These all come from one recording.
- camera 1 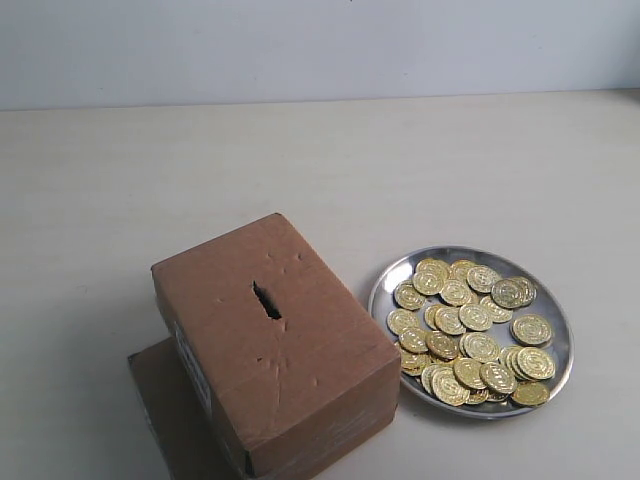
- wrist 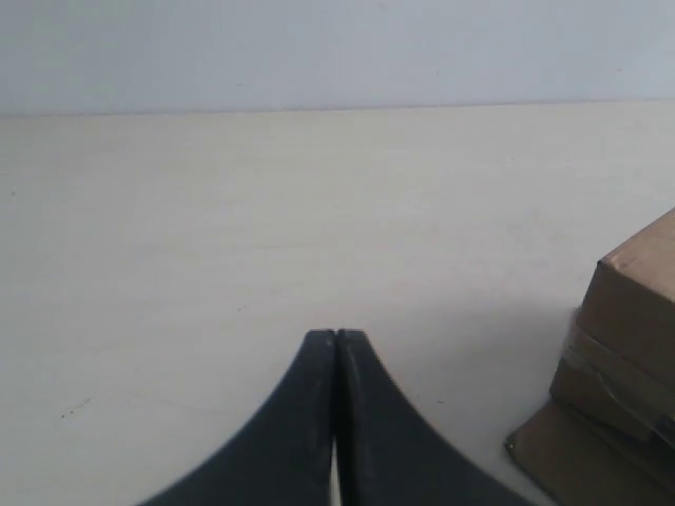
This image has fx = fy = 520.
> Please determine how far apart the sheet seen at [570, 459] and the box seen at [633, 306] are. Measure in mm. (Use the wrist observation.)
95
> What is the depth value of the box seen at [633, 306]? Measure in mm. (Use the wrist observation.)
251
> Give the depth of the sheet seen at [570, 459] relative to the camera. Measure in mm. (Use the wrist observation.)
284
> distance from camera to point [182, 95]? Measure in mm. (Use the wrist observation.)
657
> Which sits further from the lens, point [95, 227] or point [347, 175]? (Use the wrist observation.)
point [347, 175]
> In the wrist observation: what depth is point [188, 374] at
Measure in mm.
330
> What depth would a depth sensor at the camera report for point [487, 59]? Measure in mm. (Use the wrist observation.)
671
